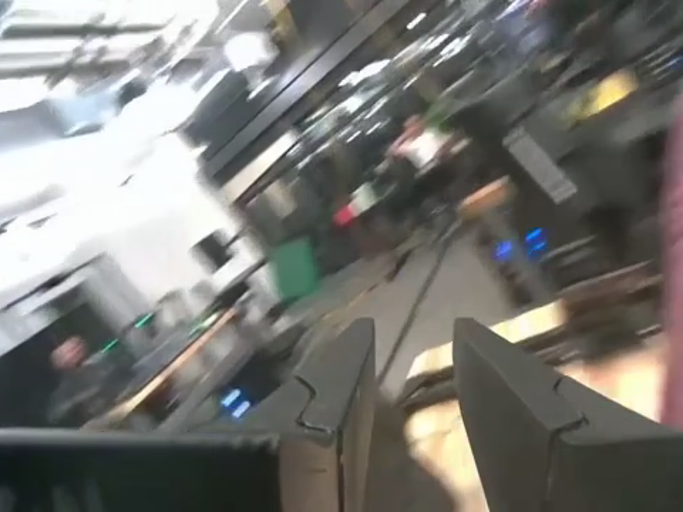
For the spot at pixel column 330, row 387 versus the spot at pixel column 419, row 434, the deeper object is the spot at pixel column 419, row 434.
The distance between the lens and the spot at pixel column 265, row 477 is 37 millimeters.
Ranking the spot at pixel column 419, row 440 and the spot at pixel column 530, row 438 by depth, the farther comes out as the spot at pixel column 419, row 440.
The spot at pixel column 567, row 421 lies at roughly 58 millimeters from the camera.
